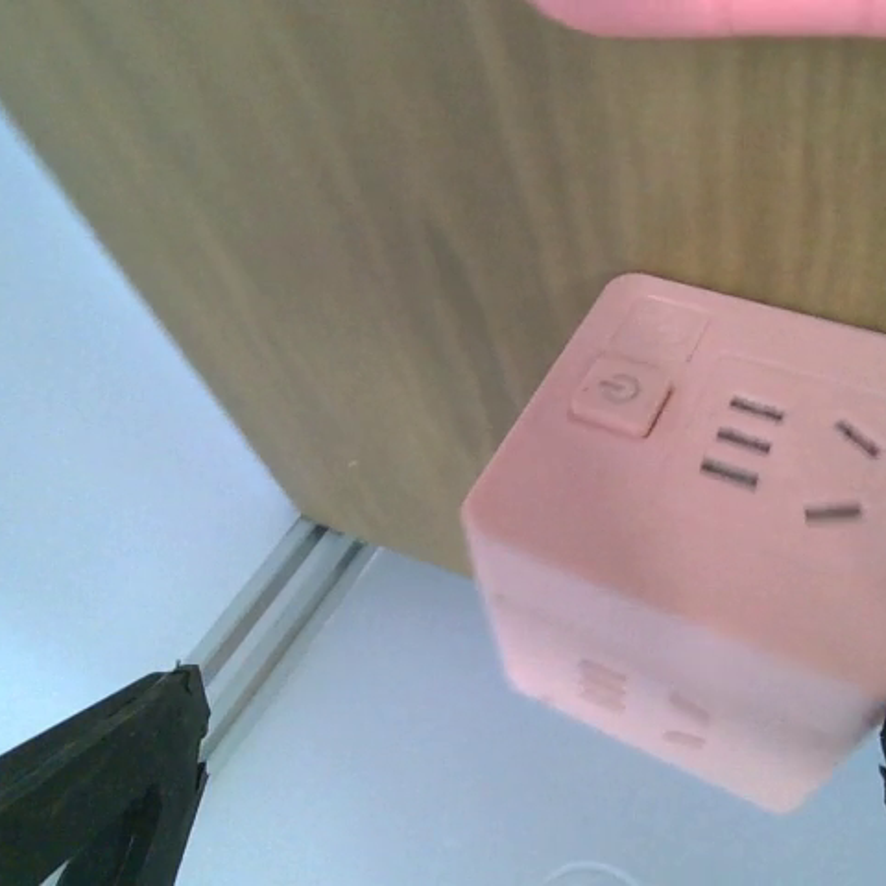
The side offset from the fingertips to the pink cube-shaped plastic adapter at <704, 521> works out to 2.1 centimeters to the right.
Counting only the direction the gripper points, the pink cube-shaped plastic adapter at <704, 521> is ahead of the jaw tips by 0.9 centimeters.
